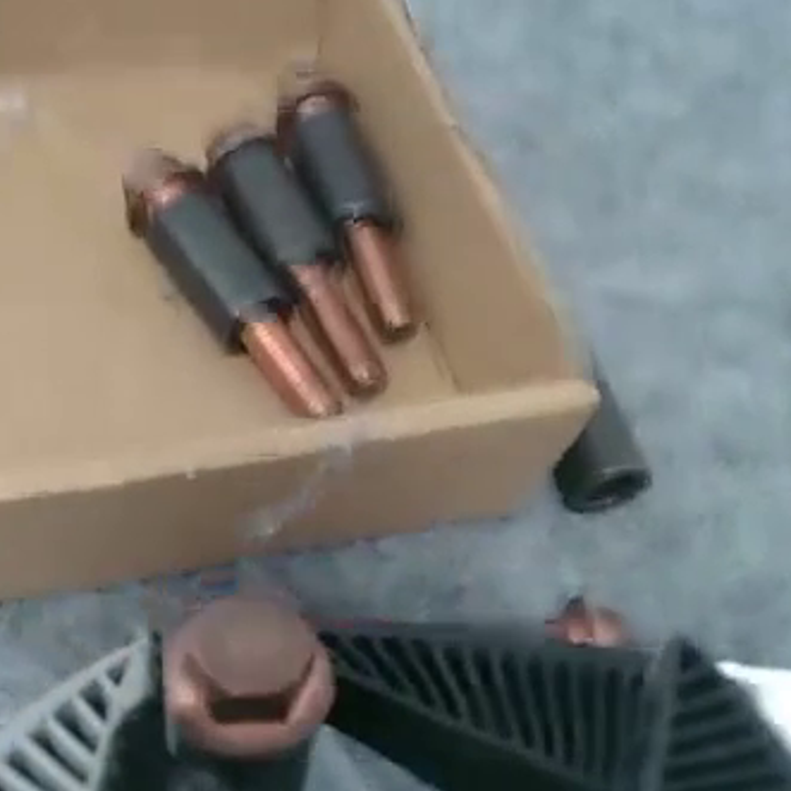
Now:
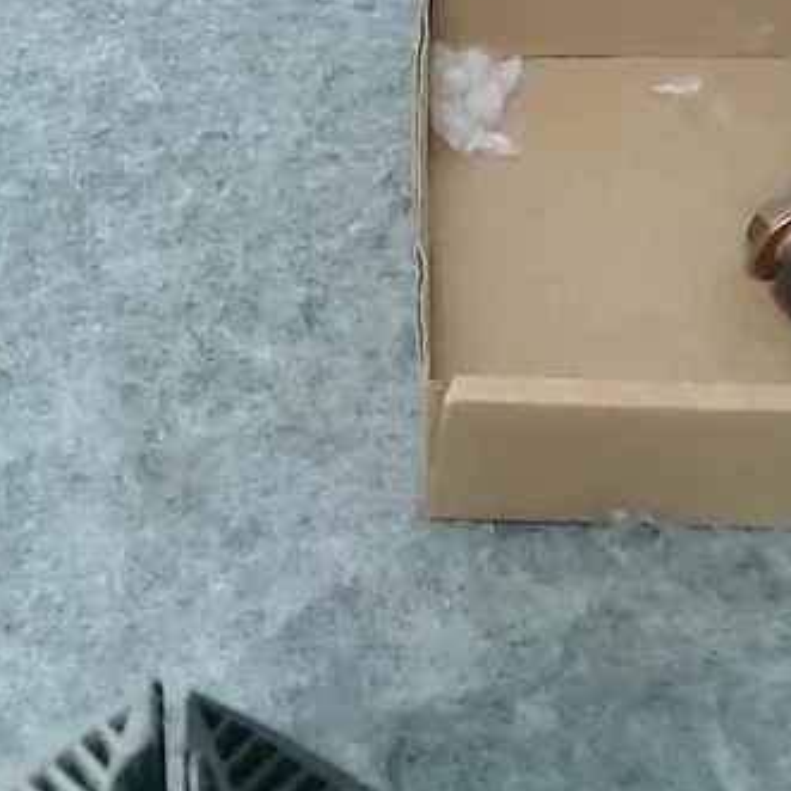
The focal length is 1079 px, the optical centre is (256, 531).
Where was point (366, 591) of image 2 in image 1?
out of view
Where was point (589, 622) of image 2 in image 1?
out of view
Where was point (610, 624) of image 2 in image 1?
out of view
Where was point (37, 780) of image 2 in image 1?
on the gripper
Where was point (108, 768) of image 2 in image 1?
on the gripper
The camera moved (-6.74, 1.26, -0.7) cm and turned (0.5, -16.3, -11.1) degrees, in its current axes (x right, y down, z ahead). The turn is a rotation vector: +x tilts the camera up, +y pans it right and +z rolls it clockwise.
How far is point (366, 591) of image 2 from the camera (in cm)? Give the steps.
In image 1: out of view, so can't triangulate
Estimated depth ≈ 20.9 cm
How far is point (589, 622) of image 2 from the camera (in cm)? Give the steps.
In image 1: out of view, so can't triangulate
Estimated depth ≈ 20.2 cm
